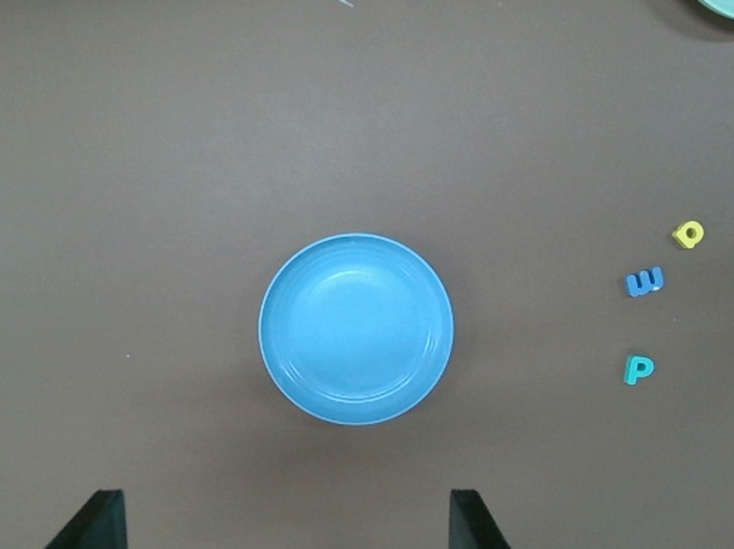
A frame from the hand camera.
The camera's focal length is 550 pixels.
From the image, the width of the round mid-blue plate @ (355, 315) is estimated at 196 mm.
